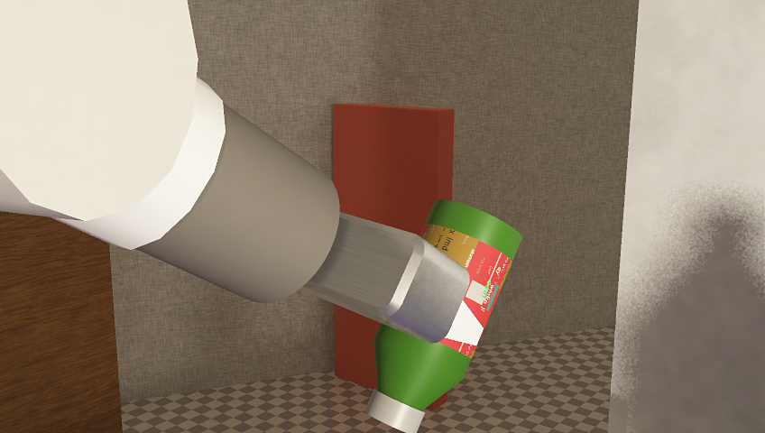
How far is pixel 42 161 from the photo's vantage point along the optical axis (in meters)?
0.196

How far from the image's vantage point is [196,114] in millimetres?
253

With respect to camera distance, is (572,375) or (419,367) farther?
(572,375)

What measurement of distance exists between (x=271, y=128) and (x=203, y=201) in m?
2.776

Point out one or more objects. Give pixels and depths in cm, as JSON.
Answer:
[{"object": "bottle", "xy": [446, 361], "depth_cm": 39.2}]

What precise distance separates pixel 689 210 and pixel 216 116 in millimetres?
591

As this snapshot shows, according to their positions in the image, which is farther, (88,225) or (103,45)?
(88,225)

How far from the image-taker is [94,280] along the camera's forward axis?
8.308 feet

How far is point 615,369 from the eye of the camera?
81.0 cm

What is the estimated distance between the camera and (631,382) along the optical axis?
80.1 centimetres

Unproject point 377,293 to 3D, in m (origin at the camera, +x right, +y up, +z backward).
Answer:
(-0.002, -0.029, -0.287)

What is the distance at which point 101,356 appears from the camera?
8.506 ft

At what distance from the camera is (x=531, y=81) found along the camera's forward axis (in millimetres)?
3398

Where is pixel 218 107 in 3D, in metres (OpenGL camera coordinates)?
(-0.057, 0.038, -0.267)

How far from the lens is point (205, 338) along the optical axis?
120.28 inches

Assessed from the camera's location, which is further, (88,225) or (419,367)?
(419,367)

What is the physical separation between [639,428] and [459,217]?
1.681 ft

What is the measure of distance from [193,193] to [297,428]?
265.7 centimetres
